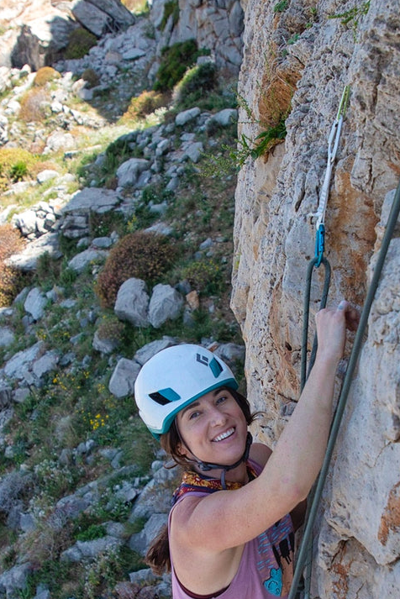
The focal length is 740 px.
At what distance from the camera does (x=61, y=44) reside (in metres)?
24.9

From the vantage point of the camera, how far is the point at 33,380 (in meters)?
13.1

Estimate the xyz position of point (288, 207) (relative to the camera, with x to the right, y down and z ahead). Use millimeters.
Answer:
(442, -445, 3768)

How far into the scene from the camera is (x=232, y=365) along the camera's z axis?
413 inches

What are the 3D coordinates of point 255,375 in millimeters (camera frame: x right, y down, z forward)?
(322, 446, 4241)

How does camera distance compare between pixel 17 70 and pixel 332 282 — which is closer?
pixel 332 282

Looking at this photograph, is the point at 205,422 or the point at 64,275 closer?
the point at 205,422

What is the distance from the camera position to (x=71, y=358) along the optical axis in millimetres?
13061

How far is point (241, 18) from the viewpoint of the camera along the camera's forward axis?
18450mm

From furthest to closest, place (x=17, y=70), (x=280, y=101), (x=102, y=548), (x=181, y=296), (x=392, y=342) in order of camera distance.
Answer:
(x=17, y=70), (x=181, y=296), (x=102, y=548), (x=280, y=101), (x=392, y=342)

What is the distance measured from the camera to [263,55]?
5.02 metres

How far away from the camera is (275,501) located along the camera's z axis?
254 cm

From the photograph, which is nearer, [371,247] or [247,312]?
[371,247]

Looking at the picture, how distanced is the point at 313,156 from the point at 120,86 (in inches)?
784

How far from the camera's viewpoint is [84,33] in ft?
83.4

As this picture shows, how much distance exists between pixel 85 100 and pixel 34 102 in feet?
4.77

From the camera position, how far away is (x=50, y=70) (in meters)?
23.8

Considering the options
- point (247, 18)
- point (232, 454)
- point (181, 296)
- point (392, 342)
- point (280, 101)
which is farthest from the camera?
point (181, 296)

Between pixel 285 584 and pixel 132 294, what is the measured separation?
998 cm

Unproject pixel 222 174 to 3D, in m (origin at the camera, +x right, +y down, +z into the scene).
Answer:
(0.45, -2.41, 15.13)

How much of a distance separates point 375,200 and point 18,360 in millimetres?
11568

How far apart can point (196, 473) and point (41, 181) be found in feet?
56.0

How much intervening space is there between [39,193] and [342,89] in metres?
15.9
